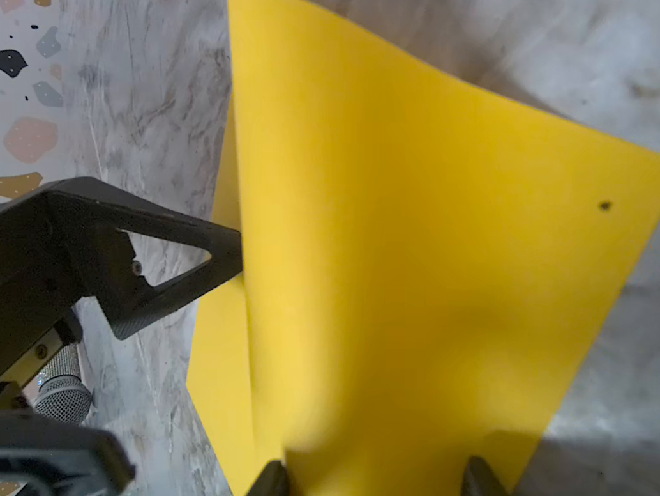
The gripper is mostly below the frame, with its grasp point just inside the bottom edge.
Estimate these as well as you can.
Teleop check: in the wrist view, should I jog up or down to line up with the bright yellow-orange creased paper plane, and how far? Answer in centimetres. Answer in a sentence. From the hand camera's perspective, the bright yellow-orange creased paper plane is offset from the gripper centerline by 4.9 centimeters up.
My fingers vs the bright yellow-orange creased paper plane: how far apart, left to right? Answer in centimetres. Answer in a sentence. Lining my fingers up with the bright yellow-orange creased paper plane takes a sideways move of 1.6 centimeters right.
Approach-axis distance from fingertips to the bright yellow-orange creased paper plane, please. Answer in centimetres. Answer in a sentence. The remaining forward travel before the fingers are even with the bright yellow-orange creased paper plane is 2.1 centimeters.
